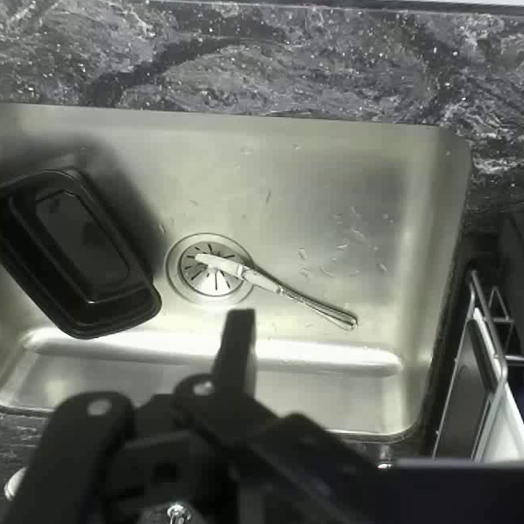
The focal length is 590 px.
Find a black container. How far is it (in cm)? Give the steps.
Position in the image: (63, 248)
Opposite edges: (14, 179), (121, 329)
Apparent size = √((121 - 14)² + (329 - 179)²) = 184 px
True size ≈ 21.6 cm
Depth = focal length × true size / apparent size = 590 × 21.6 / 184 = 69.3 cm
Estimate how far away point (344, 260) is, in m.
0.736
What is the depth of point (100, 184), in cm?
69.2
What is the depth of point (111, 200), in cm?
70.5
